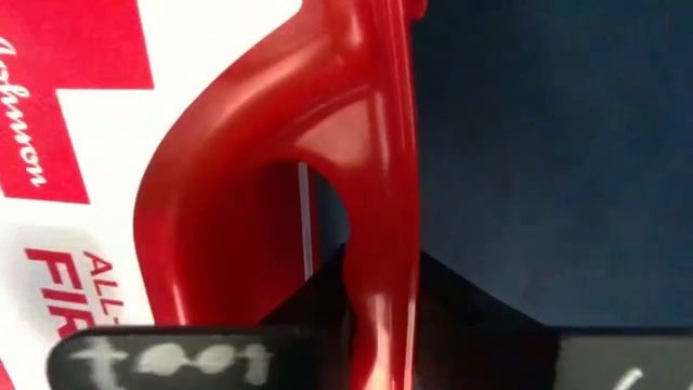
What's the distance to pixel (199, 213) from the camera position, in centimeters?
9.3cm.
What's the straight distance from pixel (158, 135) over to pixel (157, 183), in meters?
Best guess: 0.012m.
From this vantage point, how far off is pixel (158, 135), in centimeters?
Roughly 8.9cm from the viewpoint.
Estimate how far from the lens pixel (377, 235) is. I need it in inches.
It's about 3.1in away.
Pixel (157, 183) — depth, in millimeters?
That's 89mm.
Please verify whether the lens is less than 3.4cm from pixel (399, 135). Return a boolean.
false
